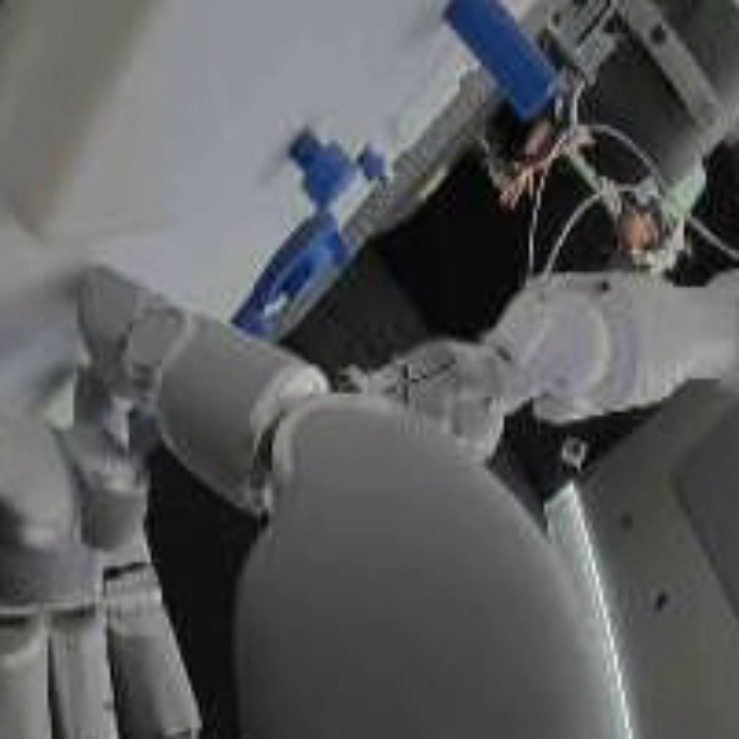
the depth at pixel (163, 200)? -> Maybe 81 millimeters.
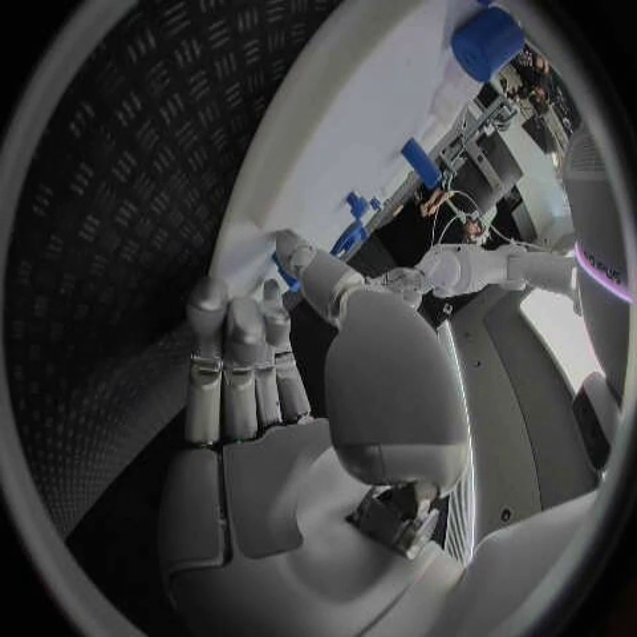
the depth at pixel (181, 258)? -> Maybe 65 millimeters.
